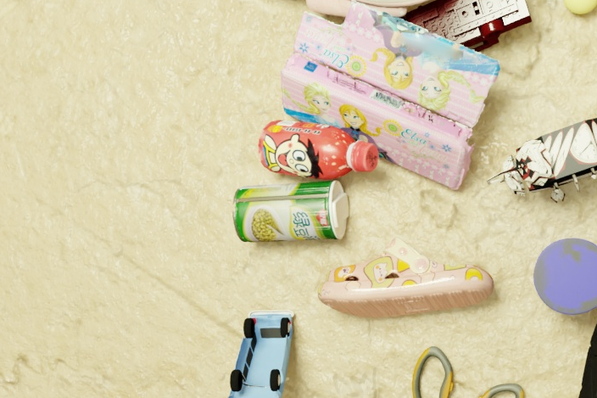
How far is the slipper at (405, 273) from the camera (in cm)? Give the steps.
Opposite edges: (318, 294), (491, 275)
True size parallel to the image plane ≈ 19.6 cm
Size in the image = sqrt((491 - 318)^2 + (294 - 275)^2) = 174 px
Focal length ≈ 780 px
Depth = focal length * true size / size in the image = 780 * 19.6 / 174 = 87.9 cm
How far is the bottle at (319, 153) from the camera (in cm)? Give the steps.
Opposite edges: (258, 144), (378, 158)
True size parallel to the image plane ≈ 13.7 cm
Size in the image = sqrt((378 - 258)^2 + (158 - 144)^2) = 121 px
Depth = focal length * true size / size in the image = 780 * 13.7 / 121 = 88.3 cm
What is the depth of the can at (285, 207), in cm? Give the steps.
Opposite edges: (234, 213), (349, 209)
True size parallel to the image plane ≈ 13.3 cm
Size in the image = sqrt((349 - 234)^2 + (213 - 209)^2) = 115 px
Depth = focal length * true size / size in the image = 780 * 13.3 / 115 = 90.2 cm
